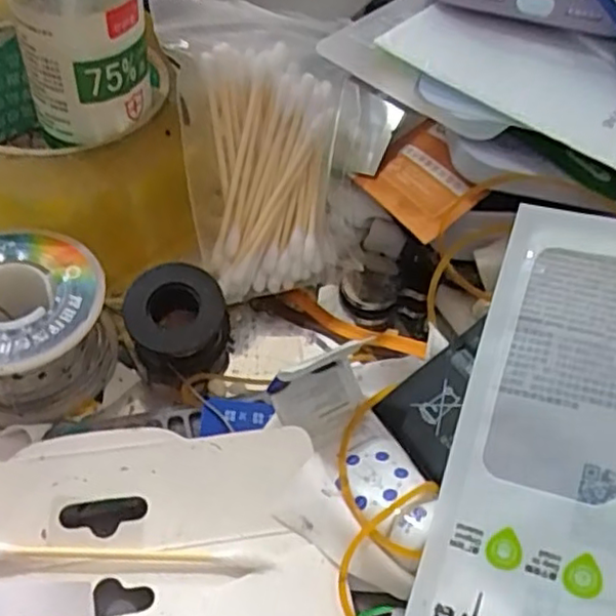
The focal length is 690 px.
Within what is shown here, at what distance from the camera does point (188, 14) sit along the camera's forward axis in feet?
0.787

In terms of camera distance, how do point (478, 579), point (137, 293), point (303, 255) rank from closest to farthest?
1. point (478, 579)
2. point (137, 293)
3. point (303, 255)

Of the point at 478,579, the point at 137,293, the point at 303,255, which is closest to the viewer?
the point at 478,579

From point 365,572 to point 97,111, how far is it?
0.162 metres

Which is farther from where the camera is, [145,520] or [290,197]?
[290,197]

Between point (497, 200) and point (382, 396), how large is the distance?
7.2cm

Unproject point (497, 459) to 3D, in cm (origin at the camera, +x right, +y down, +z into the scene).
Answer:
(4.7, 3.8, 17.0)

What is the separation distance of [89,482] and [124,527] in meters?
0.015

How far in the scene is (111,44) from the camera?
208 millimetres

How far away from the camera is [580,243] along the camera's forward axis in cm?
18.6

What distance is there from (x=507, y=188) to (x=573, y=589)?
4.67 inches

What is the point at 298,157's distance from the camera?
0.235m

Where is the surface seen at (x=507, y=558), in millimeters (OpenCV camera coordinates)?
(47, 59, 162)

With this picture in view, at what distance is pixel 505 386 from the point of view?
0.575ft

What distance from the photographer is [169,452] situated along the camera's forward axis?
184mm

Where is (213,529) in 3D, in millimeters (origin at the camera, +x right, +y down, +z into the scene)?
(-25, 59, 180)

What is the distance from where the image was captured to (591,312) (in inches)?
7.02

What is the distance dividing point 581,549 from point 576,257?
0.075 metres

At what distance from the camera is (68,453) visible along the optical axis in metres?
0.180

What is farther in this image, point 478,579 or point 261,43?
point 261,43

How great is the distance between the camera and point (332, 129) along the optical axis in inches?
9.49

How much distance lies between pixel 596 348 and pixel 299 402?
3.19 inches

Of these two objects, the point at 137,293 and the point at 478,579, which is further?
the point at 137,293
